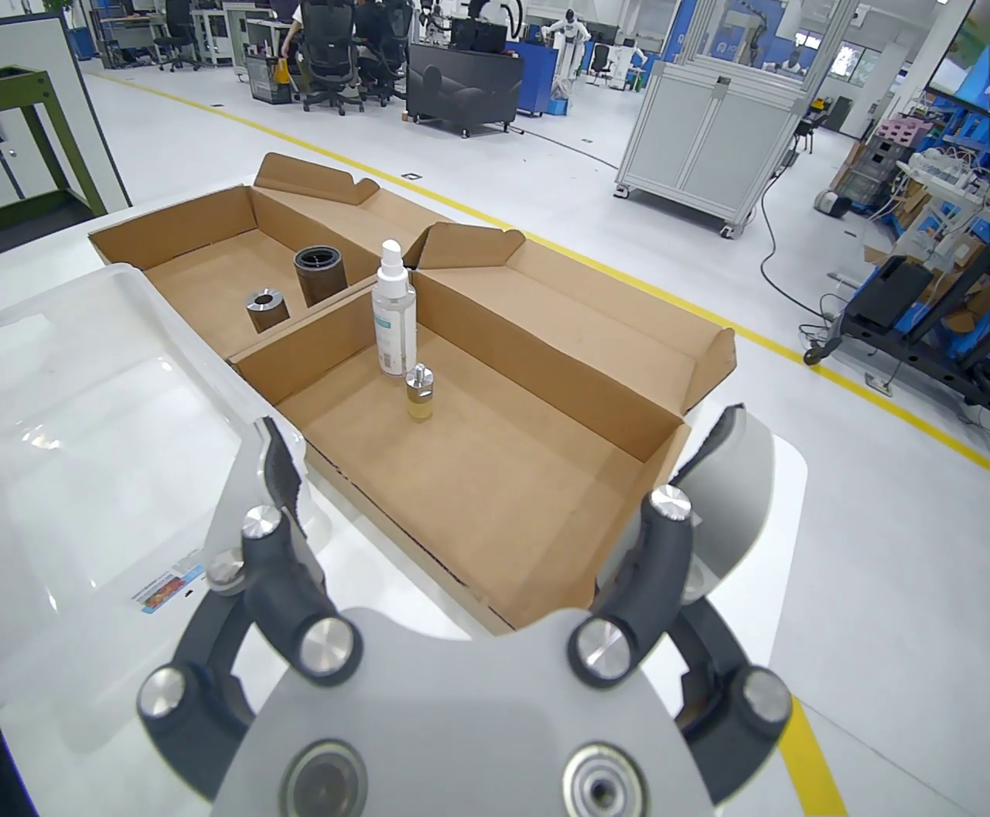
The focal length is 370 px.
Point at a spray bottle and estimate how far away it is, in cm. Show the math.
Pixel: (394, 309)
Edges: (373, 309), (416, 308)
Apparent span = √((416 − 373)² + (309 − 308)²) = 43 px
Physical span ≈ 3.8 cm
Depth = focal length × physical span / apparent span = 370 × 3.8 / 43 = 32.7 cm
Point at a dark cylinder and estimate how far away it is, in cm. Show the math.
Pixel: (316, 275)
Edges: (298, 280), (343, 266)
Apparent span = √((343 − 298)² + (280 − 266)²) = 47 px
Physical span ≈ 5.0 cm
Depth = focal length × physical span / apparent span = 370 × 5.0 / 47 = 39.4 cm
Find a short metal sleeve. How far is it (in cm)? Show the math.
Pixel: (267, 309)
Edges: (250, 318), (284, 299)
Apparent span = √((284 − 250)² + (318 − 299)²) = 39 px
Physical span ≈ 3.8 cm
Depth = focal length × physical span / apparent span = 370 × 3.8 / 39 = 36.1 cm
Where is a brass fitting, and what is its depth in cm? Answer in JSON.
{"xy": [420, 394], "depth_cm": 34.1}
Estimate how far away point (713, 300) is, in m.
1.89
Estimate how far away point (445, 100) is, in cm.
327.7
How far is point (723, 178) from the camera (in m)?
2.39
